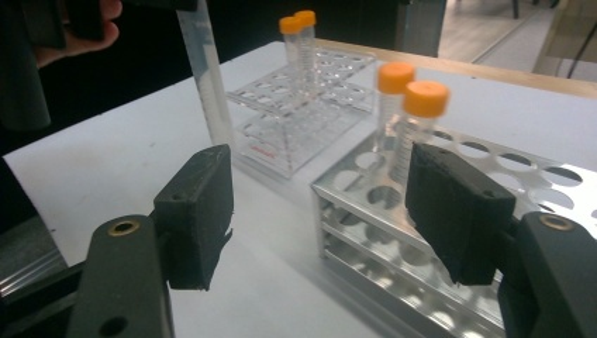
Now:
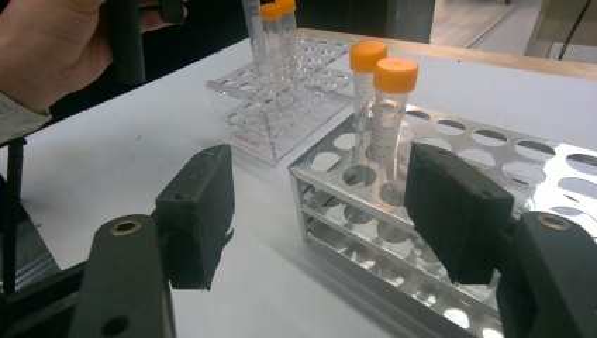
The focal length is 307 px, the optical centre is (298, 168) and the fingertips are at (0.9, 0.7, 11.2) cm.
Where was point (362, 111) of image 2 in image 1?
[384, 130]
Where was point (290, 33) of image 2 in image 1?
[308, 45]
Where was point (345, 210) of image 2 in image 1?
[367, 230]
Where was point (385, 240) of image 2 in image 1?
[406, 262]
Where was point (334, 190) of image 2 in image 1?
[351, 207]
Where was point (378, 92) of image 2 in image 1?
[406, 114]
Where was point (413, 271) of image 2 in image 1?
[430, 291]
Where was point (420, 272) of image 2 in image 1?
[438, 293]
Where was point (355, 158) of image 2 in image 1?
[378, 178]
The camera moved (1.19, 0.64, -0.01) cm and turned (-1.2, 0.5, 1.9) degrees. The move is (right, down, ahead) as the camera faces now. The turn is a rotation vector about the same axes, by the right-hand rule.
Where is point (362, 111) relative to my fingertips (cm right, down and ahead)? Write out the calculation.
Same point in image 1: (384, 130)
Lens distortion: small
With the camera's turn undone = (384, 130) rotated by (1.2, -0.5, -1.9) degrees = (380, 121)
Shift in x = 380 - 362 = 18 px
Pixels from centre = 380 - 298 = 82 px
Depth = (focal length * move right - pixels from centre * move ahead) / shift = (307 * 1.19 - 82 * (-0.01)) / 18 = (365.33 - (-0.82)) / 18 = 366.15 / 18 = 20.3 cm
Right of the camera = (x - centre x) * depth / focal length = (362 - 298) * 20.3 / 307 = 4.2 cm
Down from the camera = (y - centre y) * depth / focal length = (111 - 168) * 20.3 / 307 = -3.8 cm
From the fingertips = (right, down, depth) - fingertips = (4.2, -3.8, 20.3) - (0.9, 0.7, 11.2) = (3.3, -4.5, 9.1) cm
If I closed now, would that point be between the fingertips? no
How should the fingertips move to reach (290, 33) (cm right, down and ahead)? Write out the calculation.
Same point in image 1: (308, 45)
Lens distortion: small
With the camera's turn undone = (308, 45) rotated by (1.2, -0.5, -1.9) degrees = (301, 37)
Shift in x = 301 - 290 = 11 px
Pixels from centre = 301 - 298 = 3 px
Depth = (focal length * move right - pixels from centre * move ahead) / shift = (307 * 1.19 - 3 * (-0.01)) / 11 = (365.33 - (-0.03)) / 11 = 365.36 / 11 = 33.2 cm
Right of the camera ≈ -0.8 cm
Down from the camera ≈ -14.8 cm
From the fingertips = (right, down, depth) - fingertips = (-0.8, -14.8, 33.2) - (0.9, 0.7, 11.2) = (-1.7, -15.5, 22.0) cm
If I closed now, would that point be between the fingertips? no
